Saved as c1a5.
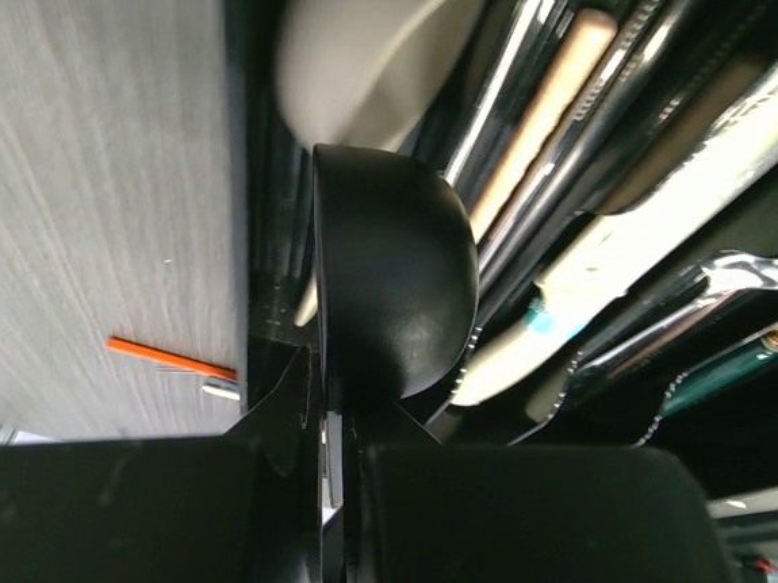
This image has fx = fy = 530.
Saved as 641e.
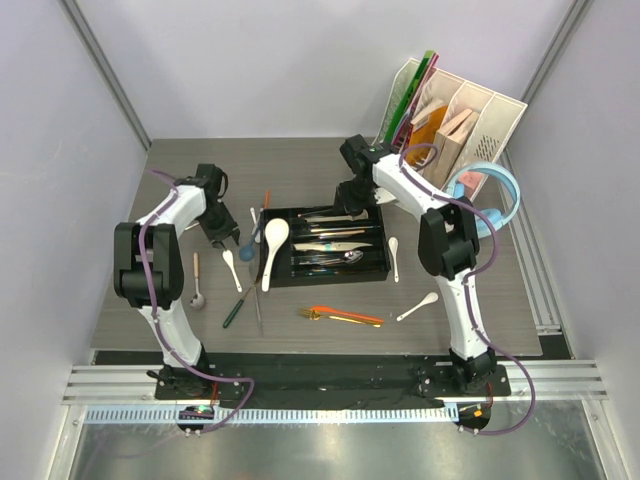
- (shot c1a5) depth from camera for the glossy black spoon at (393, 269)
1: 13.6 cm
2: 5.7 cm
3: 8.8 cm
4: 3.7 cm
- 3
